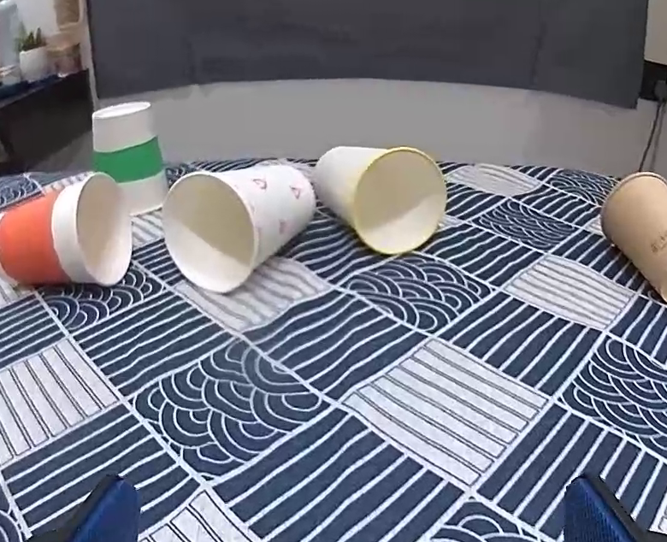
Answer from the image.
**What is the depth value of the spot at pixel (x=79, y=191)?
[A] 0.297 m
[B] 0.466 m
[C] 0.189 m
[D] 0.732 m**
[A] 0.297 m

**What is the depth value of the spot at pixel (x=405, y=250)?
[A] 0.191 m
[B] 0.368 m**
[B] 0.368 m

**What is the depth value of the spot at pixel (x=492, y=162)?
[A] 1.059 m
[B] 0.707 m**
[A] 1.059 m

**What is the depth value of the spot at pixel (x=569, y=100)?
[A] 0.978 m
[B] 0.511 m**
[A] 0.978 m

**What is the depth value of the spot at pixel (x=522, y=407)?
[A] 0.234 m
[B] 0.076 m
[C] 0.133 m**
[A] 0.234 m

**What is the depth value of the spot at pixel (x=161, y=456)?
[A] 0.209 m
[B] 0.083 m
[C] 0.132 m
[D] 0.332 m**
[A] 0.209 m

